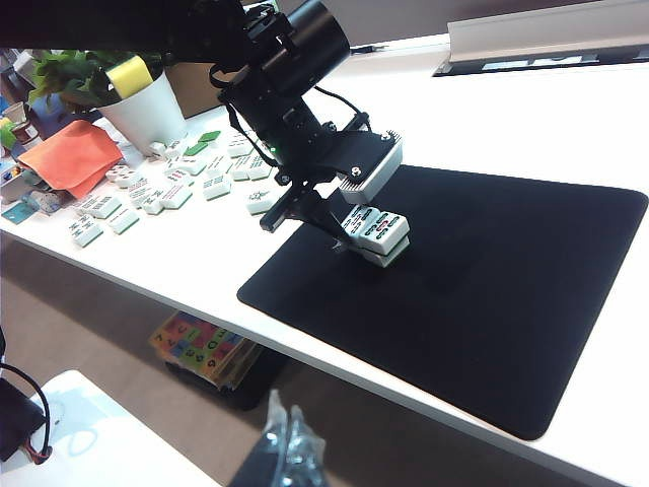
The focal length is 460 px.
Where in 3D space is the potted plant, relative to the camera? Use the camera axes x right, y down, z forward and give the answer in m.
(-0.362, -0.247, 0.917)

